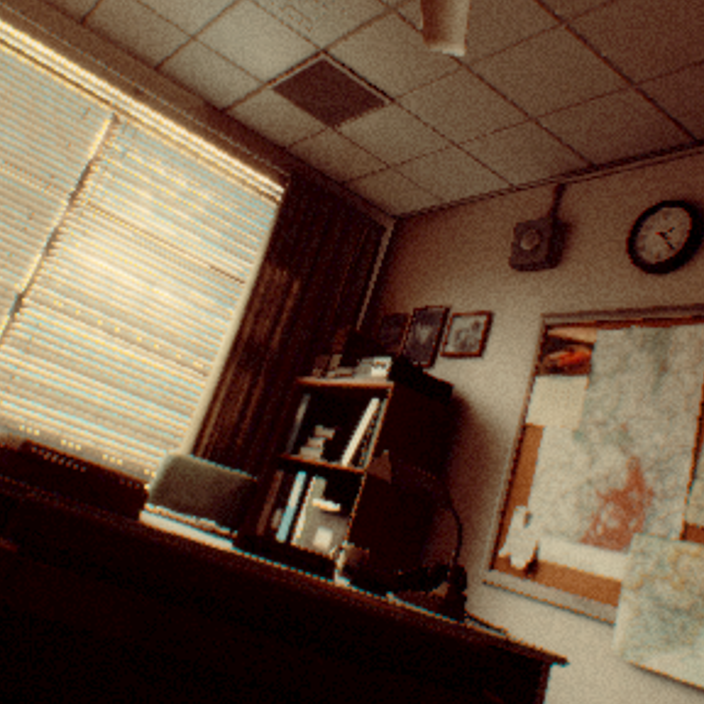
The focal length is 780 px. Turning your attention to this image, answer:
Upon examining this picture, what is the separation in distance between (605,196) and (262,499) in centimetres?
283

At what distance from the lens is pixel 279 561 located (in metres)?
2.52

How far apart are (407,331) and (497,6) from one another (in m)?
2.51

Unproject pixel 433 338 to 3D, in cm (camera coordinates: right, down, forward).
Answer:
(55, -13, 520)

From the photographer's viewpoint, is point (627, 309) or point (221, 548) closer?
point (221, 548)

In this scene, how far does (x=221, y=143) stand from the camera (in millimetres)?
5371

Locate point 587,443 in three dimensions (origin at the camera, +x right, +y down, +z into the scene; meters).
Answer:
(1.15, 0.41, 3.92)

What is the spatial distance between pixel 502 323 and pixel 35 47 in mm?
3395

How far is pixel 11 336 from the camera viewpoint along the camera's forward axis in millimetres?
4793

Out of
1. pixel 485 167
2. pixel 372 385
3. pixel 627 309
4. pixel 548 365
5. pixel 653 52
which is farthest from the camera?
pixel 485 167

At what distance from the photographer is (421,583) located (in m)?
3.27

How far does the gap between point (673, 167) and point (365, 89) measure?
179 cm

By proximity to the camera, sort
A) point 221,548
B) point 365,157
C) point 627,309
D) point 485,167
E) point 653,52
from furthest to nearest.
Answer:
point 365,157
point 485,167
point 627,309
point 653,52
point 221,548

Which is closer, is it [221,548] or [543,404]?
[221,548]

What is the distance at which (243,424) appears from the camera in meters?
5.29

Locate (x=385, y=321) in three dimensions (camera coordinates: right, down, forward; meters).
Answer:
(0.25, -0.27, 5.75)

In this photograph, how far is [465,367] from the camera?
4868 mm

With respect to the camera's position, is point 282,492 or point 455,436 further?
point 282,492

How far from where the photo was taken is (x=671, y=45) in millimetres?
3325

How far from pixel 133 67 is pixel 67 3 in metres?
0.57

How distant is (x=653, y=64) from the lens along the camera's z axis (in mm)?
3486

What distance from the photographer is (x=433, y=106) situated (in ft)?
14.5

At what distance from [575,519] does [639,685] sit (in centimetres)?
72
